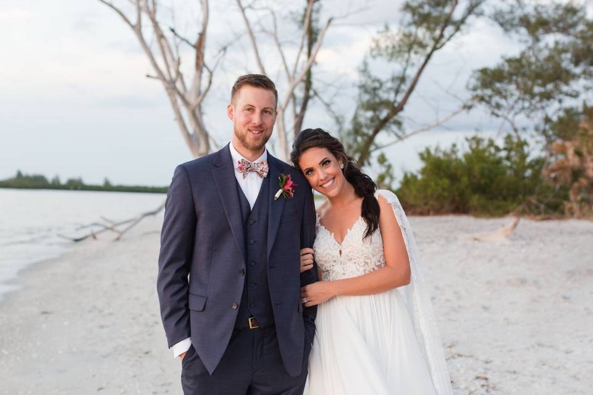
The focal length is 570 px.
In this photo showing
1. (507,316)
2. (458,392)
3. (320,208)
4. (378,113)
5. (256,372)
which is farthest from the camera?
(378,113)

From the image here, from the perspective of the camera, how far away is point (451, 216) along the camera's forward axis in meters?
17.1

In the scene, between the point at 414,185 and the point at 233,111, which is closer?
the point at 233,111

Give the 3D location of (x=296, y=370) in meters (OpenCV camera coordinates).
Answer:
(0.00, 0.73, 2.41)

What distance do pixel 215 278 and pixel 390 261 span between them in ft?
3.01

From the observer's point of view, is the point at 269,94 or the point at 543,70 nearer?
the point at 269,94

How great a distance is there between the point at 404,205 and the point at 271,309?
16.3 metres

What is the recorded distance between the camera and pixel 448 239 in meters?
11.9

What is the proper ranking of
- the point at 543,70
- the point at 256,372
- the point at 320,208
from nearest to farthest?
1. the point at 256,372
2. the point at 320,208
3. the point at 543,70

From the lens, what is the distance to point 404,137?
13969 mm

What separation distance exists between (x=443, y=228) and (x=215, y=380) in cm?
1221

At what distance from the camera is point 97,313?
716cm

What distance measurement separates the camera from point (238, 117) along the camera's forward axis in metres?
2.44

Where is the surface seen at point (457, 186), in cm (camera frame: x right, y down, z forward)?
(485, -34, 1712)

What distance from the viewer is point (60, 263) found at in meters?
11.8

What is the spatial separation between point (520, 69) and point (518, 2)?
251 centimetres

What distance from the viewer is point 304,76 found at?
1341 centimetres

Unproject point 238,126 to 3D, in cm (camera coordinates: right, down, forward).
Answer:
(-25, -31, 246)

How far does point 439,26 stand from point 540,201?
20.5ft

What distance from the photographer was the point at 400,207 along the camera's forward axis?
2.97 metres

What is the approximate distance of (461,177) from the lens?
56.8 ft

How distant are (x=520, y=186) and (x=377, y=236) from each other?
15804mm

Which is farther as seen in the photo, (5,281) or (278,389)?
(5,281)
